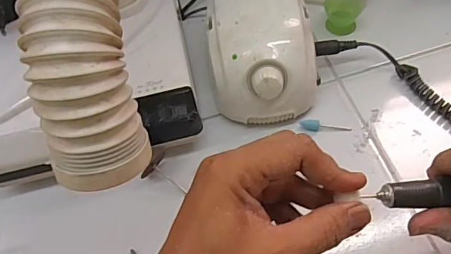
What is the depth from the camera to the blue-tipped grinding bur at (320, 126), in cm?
41.7
